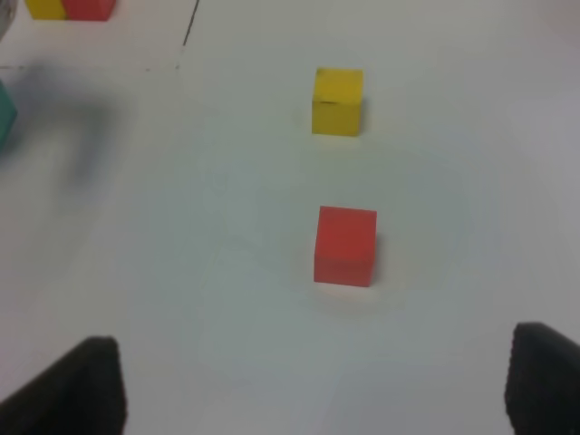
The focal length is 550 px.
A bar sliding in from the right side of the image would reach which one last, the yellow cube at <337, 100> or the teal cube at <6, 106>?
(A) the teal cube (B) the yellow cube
A
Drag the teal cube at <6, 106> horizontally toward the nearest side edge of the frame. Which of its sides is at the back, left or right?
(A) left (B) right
B
